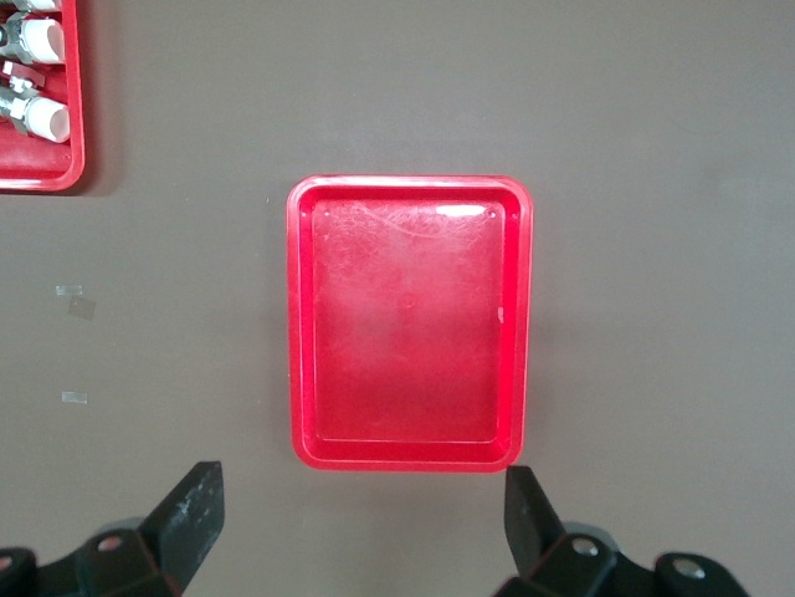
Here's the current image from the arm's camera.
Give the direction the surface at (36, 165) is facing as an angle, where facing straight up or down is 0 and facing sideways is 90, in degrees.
1 degree.

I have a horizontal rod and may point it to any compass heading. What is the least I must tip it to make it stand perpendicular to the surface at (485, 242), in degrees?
90 degrees.

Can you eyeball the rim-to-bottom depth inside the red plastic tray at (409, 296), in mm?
26 millimetres.

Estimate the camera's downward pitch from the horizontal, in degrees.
83 degrees.

